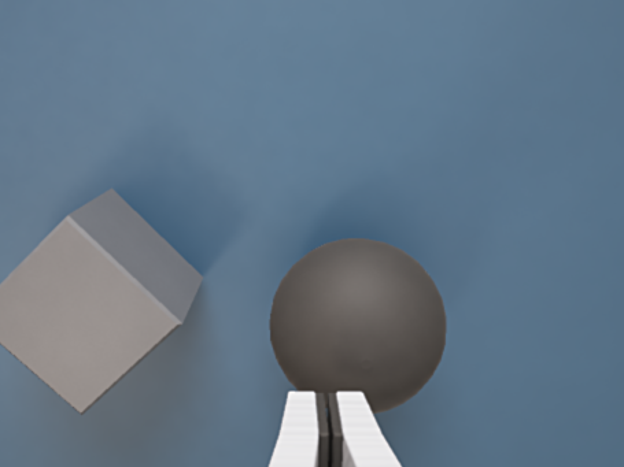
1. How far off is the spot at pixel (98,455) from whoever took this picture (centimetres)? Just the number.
24.2
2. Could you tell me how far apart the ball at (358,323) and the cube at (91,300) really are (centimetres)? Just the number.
7.9
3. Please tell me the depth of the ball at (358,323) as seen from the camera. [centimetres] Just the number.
17.2
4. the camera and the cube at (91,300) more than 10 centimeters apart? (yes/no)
Yes.
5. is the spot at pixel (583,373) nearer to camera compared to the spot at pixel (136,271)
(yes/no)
No.
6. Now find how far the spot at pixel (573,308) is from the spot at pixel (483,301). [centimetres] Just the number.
3.4
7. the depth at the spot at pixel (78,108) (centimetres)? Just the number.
20.9
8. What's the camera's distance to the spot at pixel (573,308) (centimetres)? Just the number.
23.2
